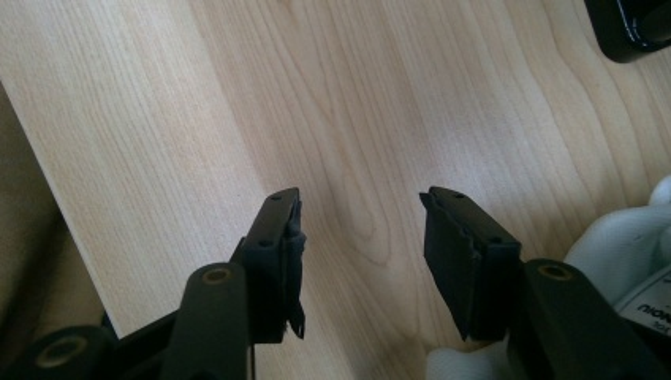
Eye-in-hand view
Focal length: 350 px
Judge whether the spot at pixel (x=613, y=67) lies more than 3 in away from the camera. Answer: yes
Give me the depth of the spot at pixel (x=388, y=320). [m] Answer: Looks like 0.153 m.
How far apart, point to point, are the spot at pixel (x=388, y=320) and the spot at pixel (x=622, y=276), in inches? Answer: About 3.6 in, straight-line.
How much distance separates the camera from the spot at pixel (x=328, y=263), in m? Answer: 0.151 m or so.
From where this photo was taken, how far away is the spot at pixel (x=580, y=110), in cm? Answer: Around 15.5 cm.
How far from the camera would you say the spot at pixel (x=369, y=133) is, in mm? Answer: Somewhere near 150 mm.
